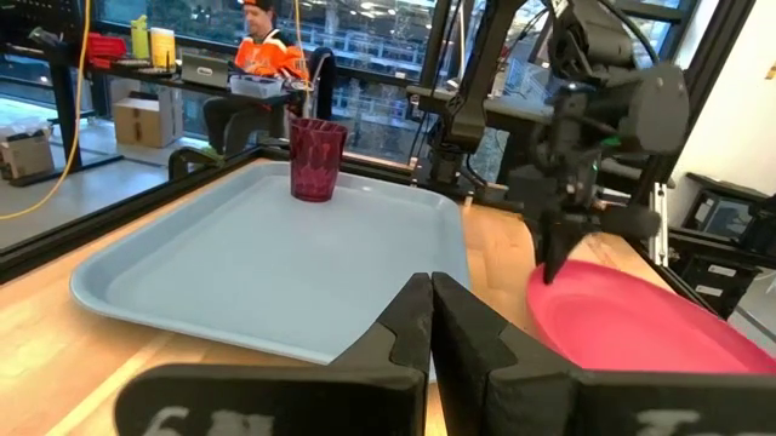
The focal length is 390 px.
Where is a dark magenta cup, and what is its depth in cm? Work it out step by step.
Location: (319, 137)
Edge pixels: (314, 201), (319, 120)
Size in pixels = sqrt((319 - 314)^2 + (201 - 120)^2) = 81 px
Actual size ≈ 13.0 cm
Distance = focal length * actual size / size in pixels = 390 * 13.0 / 81 = 62.6 cm
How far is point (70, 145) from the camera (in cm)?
255.2
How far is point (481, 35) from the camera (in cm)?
63.5
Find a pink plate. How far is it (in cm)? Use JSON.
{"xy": [612, 321], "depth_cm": 45.3}
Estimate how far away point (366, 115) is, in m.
3.418
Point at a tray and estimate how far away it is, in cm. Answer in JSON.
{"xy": [264, 271], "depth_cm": 42.7}
